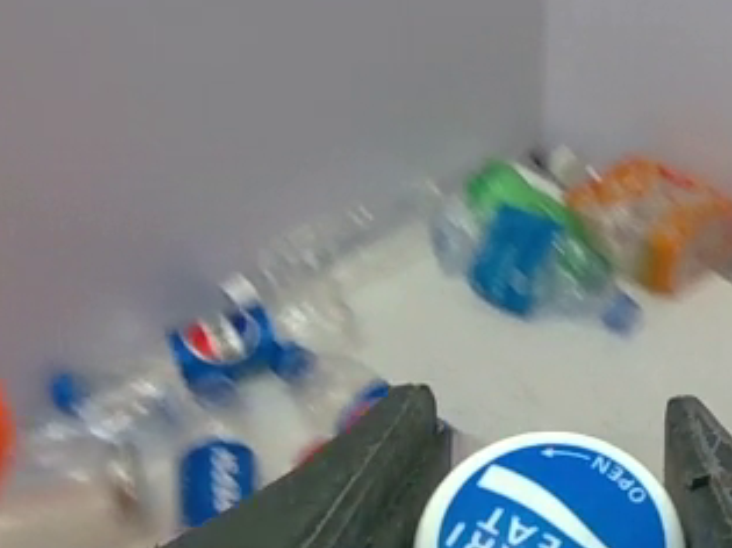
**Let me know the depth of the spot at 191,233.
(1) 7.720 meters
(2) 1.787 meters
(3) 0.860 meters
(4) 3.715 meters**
(3) 0.860 meters

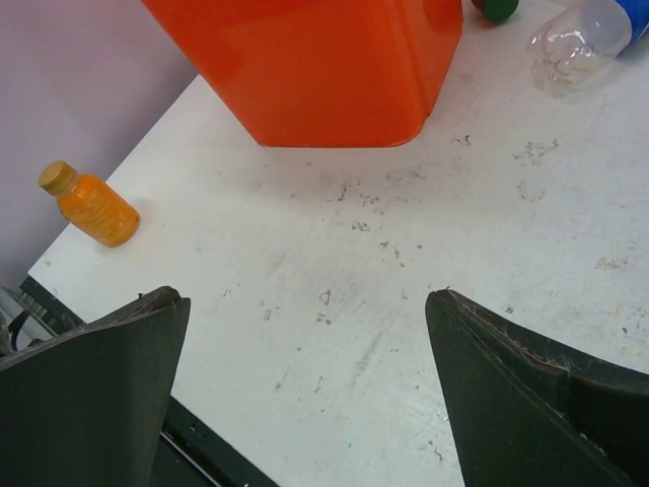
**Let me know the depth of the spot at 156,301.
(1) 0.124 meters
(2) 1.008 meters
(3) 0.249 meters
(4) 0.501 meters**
(1) 0.124 meters

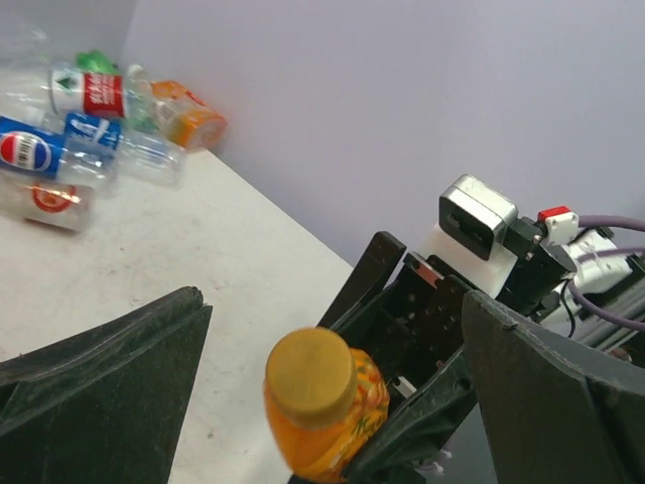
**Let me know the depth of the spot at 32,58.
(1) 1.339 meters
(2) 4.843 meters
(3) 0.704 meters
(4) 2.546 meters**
(3) 0.704 meters

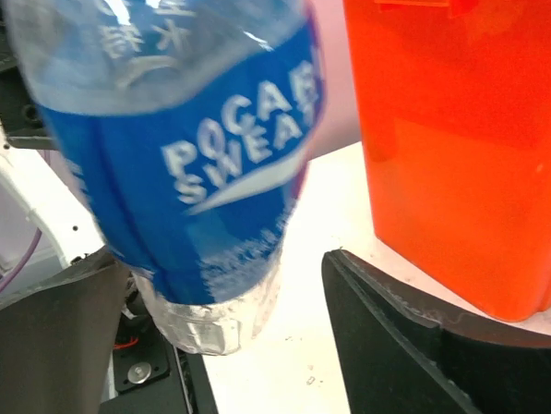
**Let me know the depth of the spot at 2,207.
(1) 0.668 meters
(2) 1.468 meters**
(1) 0.668 meters

